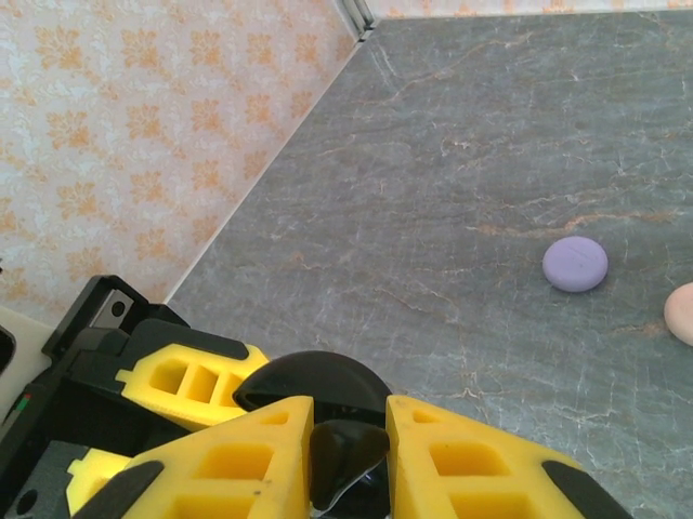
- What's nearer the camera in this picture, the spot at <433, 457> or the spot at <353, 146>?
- The spot at <433, 457>
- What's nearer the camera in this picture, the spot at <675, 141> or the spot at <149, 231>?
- The spot at <675, 141>
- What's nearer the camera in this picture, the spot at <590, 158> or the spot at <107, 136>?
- The spot at <590, 158>
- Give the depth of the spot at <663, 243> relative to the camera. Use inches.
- 13.5in
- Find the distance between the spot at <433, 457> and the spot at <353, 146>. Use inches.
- 22.1in
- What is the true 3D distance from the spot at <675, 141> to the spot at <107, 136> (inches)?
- 26.0in
